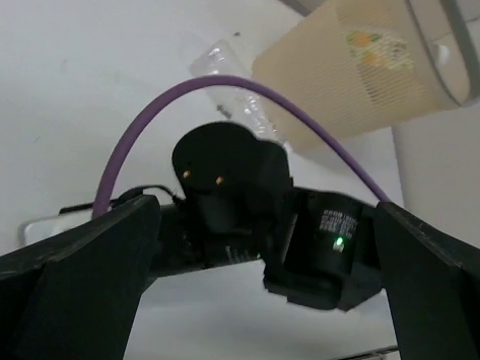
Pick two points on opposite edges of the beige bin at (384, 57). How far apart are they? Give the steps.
Real span ≈ 21.5 cm
Edge pixels: (328, 0), (419, 114)
Apparent span = √((419 - 328)² + (114 - 0)²) = 146 px
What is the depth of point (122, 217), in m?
0.119
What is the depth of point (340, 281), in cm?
27.7
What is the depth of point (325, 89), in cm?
61.1
